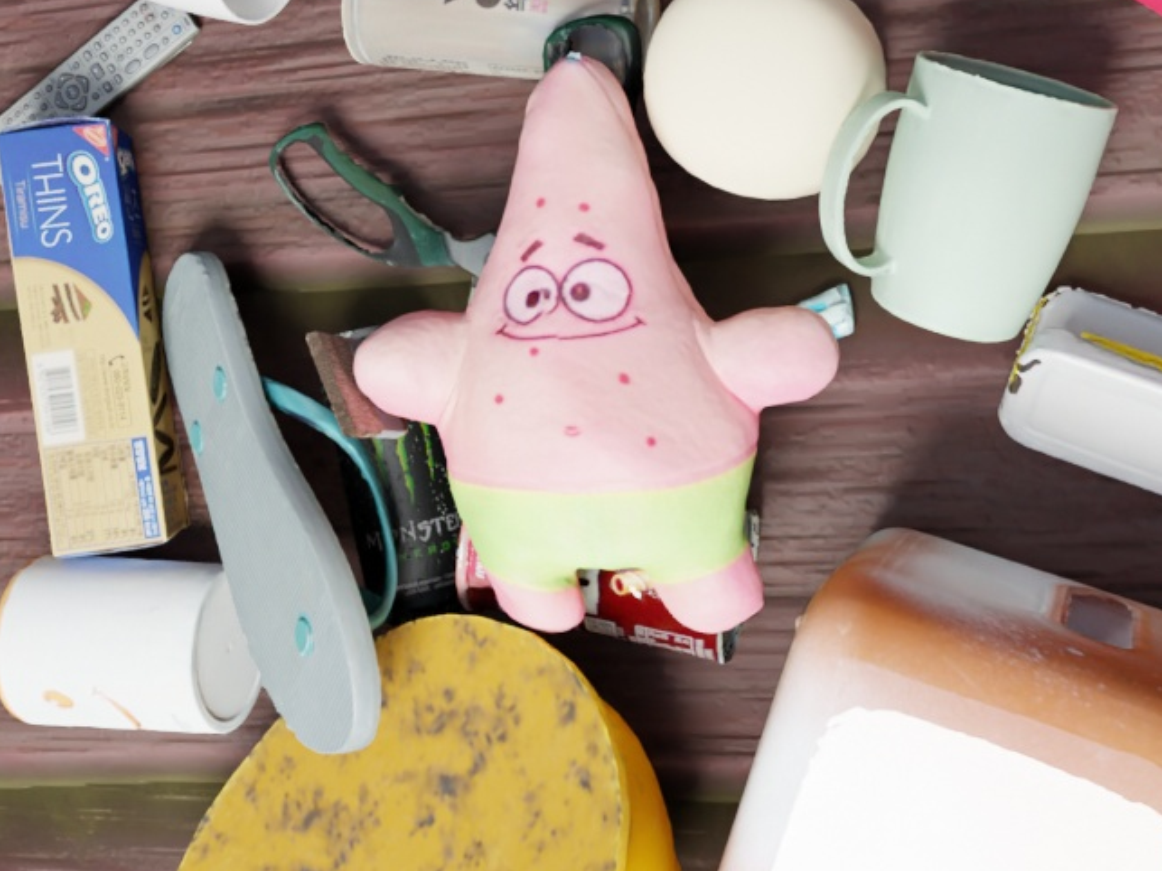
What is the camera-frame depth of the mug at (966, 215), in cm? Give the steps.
Opposite edges: (1000, 65), (904, 322)
True size across the view ~ 11.1 cm
Apparent size = sqrt((1000 - 904)**2 + (322 - 65)**2) = 274 px
Focal length ~ 1660 px
Depth = focal length * true size / apparent size = 1660 * 11.1 / 274 = 67.2 cm
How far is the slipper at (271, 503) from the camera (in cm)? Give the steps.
Opposite edges: (183, 253), (350, 752)
True size across the view ~ 24.0 cm
Apparent size = sqrt((350 - 183)**2 + (752 - 253)**2) = 526 px
Depth = focal length * true size / apparent size = 1660 * 24.0 / 526 = 75.7 cm
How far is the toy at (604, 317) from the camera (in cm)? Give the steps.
Opposite edges: (564, 58), (717, 633)
True size across the view ~ 23.8 cm
Apparent size = sqrt((717 - 564)**2 + (633 - 58)**2) = 595 px
Depth = focal length * true size / apparent size = 1660 * 23.8 / 595 = 66.4 cm
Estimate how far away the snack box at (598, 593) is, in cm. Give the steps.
Opposite edges: (455, 567), (739, 629)
True size across the view ~ 13.0 cm
Apparent size = sqrt((739 - 455)**2 + (629 - 567)**2) = 291 px
Depth = focal length * true size / apparent size = 1660 * 13.0 / 291 = 74.2 cm
